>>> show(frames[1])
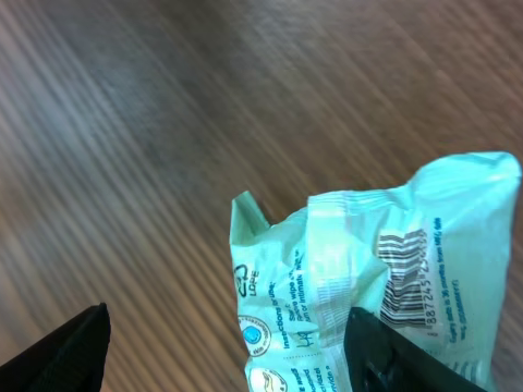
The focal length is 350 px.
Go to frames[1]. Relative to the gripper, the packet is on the right.
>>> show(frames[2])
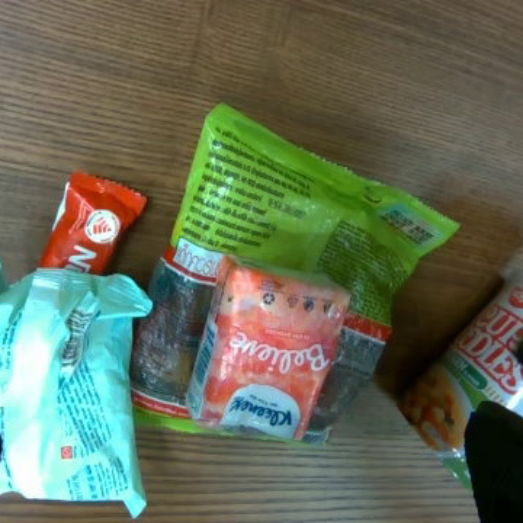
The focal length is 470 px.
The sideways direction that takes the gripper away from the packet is right.
